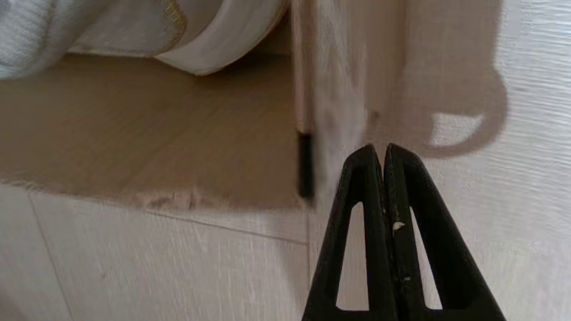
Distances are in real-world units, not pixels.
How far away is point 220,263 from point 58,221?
119mm

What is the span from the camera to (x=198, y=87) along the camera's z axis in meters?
0.217

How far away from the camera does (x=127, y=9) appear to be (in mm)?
188

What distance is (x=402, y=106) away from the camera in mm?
227

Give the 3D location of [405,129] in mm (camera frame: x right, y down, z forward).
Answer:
(58, -15, 231)

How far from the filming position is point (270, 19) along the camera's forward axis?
0.199 meters

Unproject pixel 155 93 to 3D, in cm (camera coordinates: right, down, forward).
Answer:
(-5.5, -2.9, 21.7)

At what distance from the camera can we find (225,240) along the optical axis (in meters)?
0.290

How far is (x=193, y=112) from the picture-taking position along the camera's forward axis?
0.669 ft

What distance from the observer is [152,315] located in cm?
35.3

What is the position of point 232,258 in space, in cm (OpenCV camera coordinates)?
(-3.1, 5.9, 29.5)

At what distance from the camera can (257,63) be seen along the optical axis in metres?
0.228

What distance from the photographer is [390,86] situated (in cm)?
22.2
